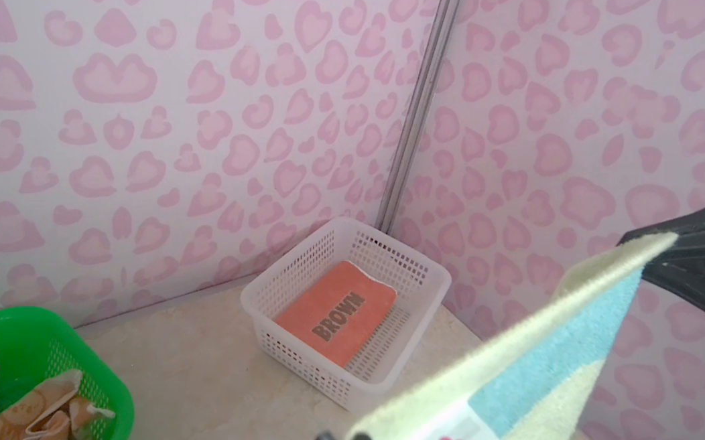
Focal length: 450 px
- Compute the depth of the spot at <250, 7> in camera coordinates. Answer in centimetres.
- Roughly 64.7 cm.
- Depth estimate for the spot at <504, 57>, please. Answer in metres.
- Roughly 0.833 m.
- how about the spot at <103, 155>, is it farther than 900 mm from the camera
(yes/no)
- No.
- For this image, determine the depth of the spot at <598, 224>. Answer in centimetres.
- Roughly 77.3 cm.
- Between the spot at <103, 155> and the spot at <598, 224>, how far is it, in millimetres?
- Roughly 783 mm.
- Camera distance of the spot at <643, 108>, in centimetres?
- Roughly 69.0 cm.
